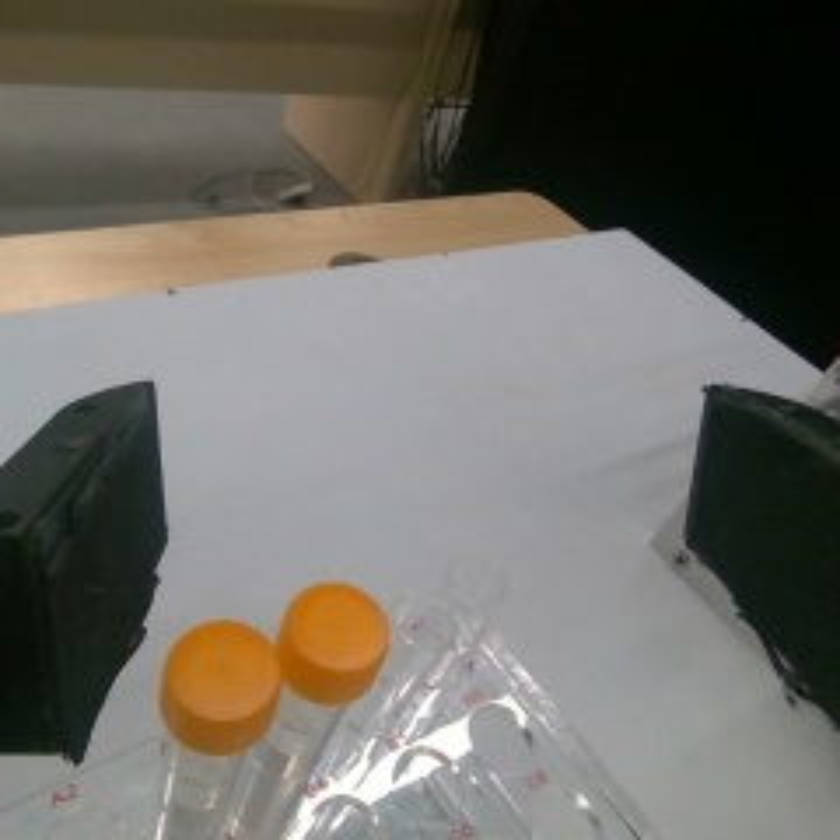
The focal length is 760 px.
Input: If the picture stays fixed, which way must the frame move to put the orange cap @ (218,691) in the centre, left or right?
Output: left
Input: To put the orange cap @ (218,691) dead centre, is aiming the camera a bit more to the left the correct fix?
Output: yes
